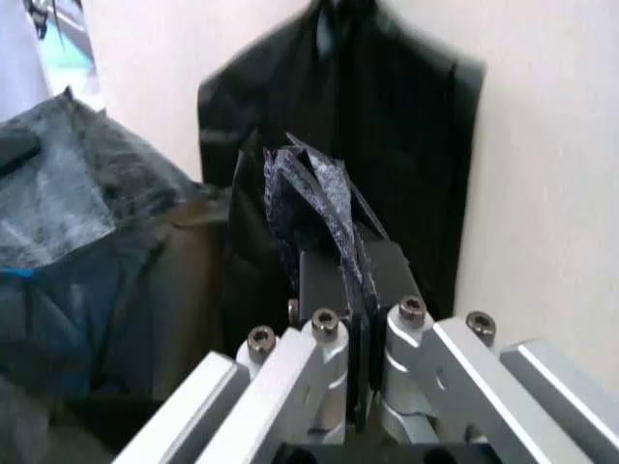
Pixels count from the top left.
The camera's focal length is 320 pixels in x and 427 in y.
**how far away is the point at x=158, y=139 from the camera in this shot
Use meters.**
0.626 meters.

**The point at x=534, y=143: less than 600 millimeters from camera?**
Yes.

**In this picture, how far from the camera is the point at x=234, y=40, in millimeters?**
460 millimeters.

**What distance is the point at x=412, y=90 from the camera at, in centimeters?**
31.7 centimeters.

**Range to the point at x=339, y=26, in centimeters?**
33.7 centimeters.

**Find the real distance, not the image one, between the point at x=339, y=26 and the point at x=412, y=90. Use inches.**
3.7 inches.

